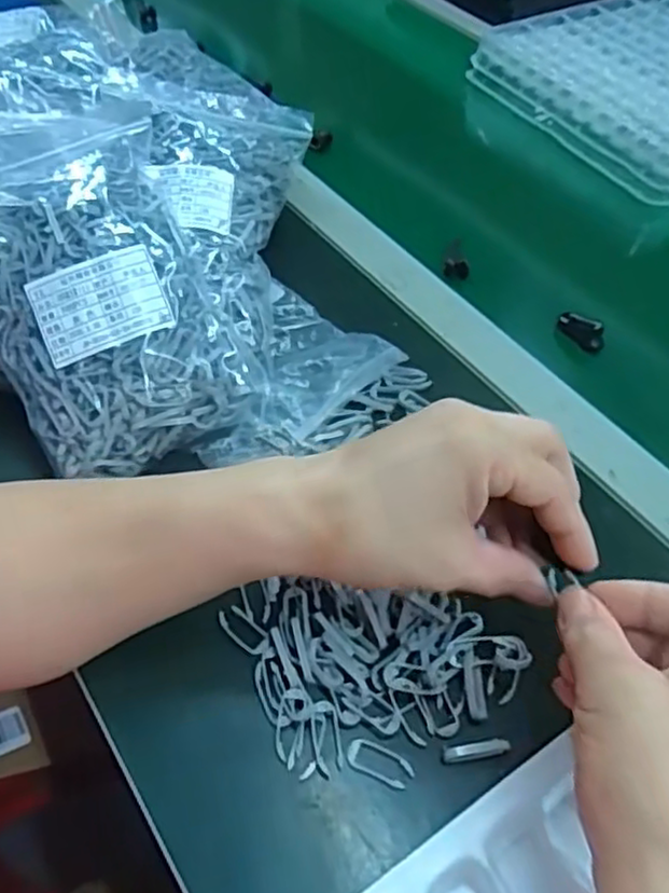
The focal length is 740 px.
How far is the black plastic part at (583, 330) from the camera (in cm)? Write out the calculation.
Edge pixels: (555, 323), (604, 341)
Real size ≈ 3.7 cm
Size in pixels = √((604 − 555)² + (341 − 323)²) = 52 px
Depth = focal length × real size / size in pixels = 740 × 3.7 / 52 = 52.7 cm
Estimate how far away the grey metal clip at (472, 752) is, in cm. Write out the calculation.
Edge pixels: (441, 757), (511, 745)
Real size ≈ 3.3 cm
Size in pixels = √((511 − 441)² + (757 − 745)²) = 71 px
Depth = focal length × real size / size in pixels = 740 × 3.3 / 71 = 34.4 cm
